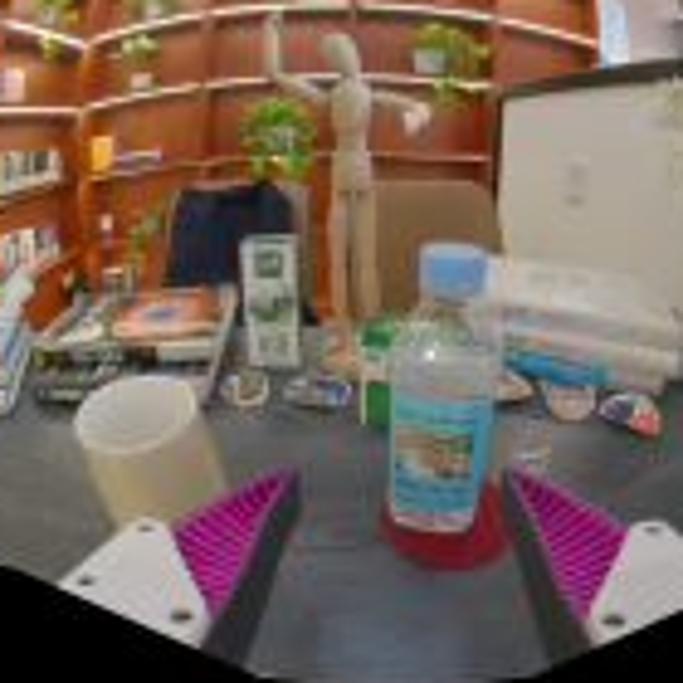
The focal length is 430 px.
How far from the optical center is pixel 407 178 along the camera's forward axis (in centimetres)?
221.4

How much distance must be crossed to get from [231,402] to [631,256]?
714 millimetres

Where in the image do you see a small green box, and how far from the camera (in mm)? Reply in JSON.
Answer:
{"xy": [275, 300], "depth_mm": 402}

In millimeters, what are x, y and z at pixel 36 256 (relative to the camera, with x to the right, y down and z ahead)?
(-1722, -413, 1861)

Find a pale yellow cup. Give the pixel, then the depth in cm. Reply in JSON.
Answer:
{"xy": [148, 451], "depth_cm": 19.0}

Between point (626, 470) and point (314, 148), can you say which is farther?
point (314, 148)

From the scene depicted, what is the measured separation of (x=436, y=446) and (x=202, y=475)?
0.125 m

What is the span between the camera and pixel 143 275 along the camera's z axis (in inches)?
92.30

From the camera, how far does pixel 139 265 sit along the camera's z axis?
228.4cm

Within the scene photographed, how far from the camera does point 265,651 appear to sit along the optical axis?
16.6 cm

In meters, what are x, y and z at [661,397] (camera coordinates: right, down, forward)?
(0.315, 0.065, 0.336)

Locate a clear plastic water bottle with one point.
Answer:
[441, 412]

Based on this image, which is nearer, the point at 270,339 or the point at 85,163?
the point at 270,339

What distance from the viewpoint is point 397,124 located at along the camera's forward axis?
2.092 m

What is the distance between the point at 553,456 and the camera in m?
0.288

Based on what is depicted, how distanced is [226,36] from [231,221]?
1.686m

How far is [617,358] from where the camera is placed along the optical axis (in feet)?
1.123

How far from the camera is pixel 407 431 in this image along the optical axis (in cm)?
20.1

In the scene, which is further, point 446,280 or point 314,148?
point 314,148

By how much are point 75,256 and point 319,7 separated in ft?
6.461
